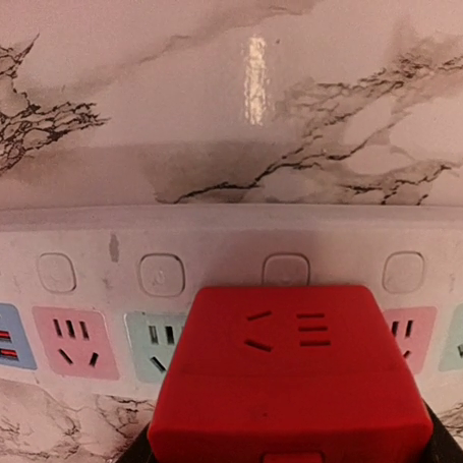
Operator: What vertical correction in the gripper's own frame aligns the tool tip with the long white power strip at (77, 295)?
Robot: Up: 2.0 cm.
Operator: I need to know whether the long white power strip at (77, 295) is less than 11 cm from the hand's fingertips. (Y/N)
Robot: Y.
